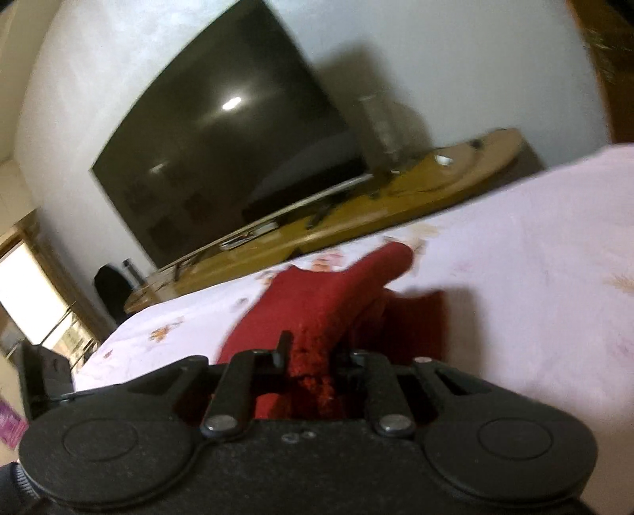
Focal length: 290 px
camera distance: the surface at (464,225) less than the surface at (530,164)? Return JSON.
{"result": true}
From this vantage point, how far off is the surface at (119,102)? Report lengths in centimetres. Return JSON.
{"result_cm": 110.0}
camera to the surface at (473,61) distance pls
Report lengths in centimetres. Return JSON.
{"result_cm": 66.2}
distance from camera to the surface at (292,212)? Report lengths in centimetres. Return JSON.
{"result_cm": 100.9}
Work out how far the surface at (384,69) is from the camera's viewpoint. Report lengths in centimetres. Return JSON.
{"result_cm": 78.9}
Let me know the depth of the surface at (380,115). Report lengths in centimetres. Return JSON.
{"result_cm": 79.5}
